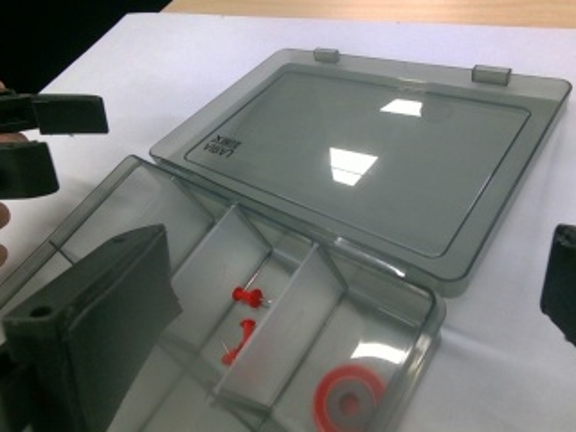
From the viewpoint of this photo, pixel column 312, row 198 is 21.3 centimetres away.
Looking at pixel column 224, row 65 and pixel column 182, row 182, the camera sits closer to pixel column 182, row 182.
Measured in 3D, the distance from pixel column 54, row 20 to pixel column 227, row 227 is 78.5 centimetres.
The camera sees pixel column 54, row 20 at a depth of 74.9 centimetres.
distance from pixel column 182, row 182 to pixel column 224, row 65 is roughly 17.5 centimetres
